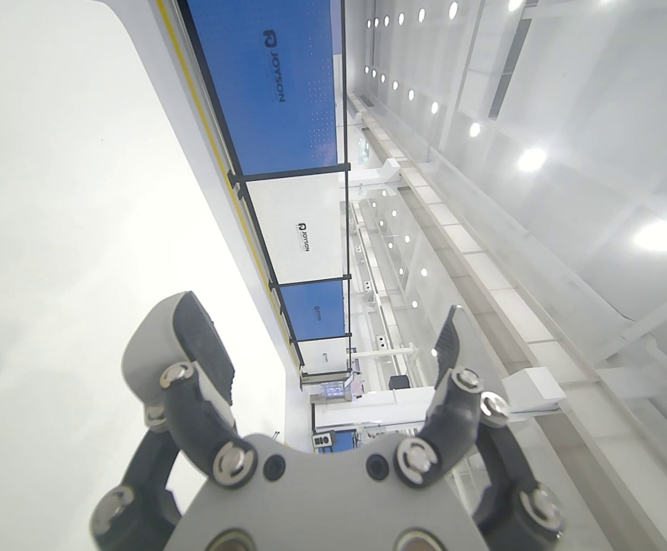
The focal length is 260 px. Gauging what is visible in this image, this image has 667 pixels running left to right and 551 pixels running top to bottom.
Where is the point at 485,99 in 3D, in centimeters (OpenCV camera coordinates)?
(242.3, -280.2, 417.2)

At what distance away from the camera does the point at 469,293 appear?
14.817ft

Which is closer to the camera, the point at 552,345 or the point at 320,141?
the point at 320,141

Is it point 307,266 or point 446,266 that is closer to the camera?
point 307,266

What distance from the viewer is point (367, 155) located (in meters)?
6.462

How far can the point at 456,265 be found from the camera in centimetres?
484.8

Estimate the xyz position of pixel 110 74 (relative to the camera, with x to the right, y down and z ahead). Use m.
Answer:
(-0.230, -0.207, 0.253)

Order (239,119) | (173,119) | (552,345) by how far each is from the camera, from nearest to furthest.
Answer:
1. (173,119)
2. (239,119)
3. (552,345)

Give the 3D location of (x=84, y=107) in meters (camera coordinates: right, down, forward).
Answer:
(-0.225, -0.152, 0.219)

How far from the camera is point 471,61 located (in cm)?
437.0

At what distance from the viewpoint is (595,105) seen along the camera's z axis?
8.989 ft

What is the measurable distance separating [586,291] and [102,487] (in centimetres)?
433.3

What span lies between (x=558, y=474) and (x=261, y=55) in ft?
16.883

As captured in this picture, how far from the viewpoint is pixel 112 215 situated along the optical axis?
9.41 inches

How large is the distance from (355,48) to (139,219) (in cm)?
988.7

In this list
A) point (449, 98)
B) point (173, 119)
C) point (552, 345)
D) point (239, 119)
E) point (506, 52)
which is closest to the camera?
point (173, 119)

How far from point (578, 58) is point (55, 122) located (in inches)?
180.26

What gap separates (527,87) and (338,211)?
343.9cm

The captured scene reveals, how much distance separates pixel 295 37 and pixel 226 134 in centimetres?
72.2

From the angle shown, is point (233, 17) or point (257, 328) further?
point (233, 17)

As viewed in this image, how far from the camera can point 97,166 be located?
228mm

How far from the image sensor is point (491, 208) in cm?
429.7

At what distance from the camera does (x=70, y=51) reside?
207mm
